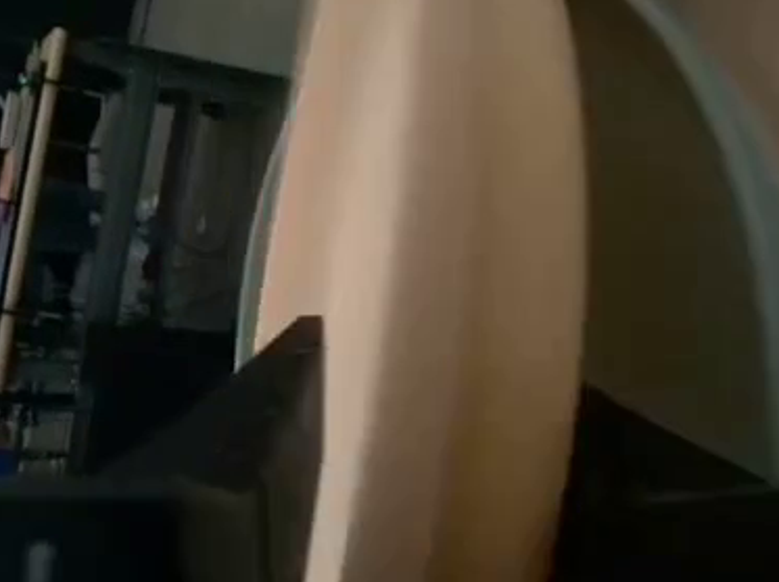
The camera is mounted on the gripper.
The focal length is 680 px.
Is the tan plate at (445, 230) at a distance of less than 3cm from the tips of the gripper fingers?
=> No.
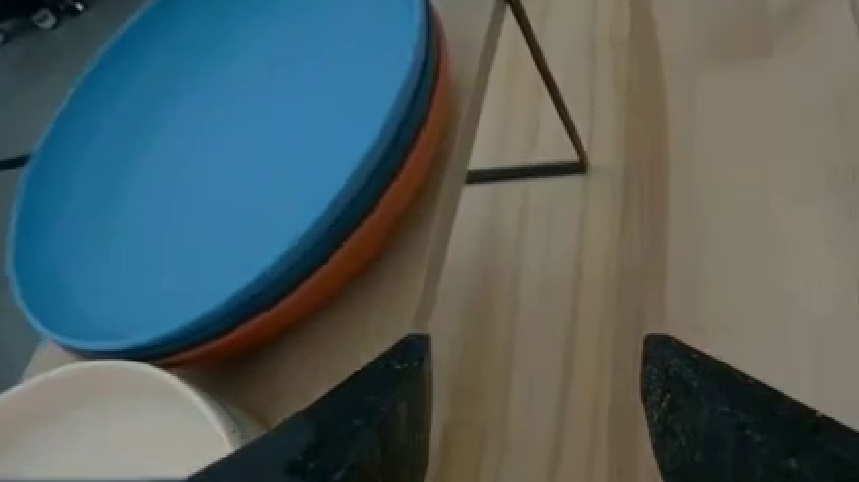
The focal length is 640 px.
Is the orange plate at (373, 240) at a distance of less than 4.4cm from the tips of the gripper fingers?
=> No.
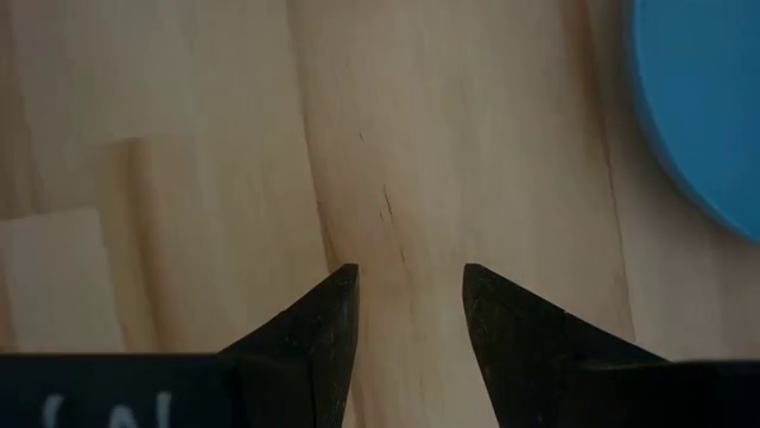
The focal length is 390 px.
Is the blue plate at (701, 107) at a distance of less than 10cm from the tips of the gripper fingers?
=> No.
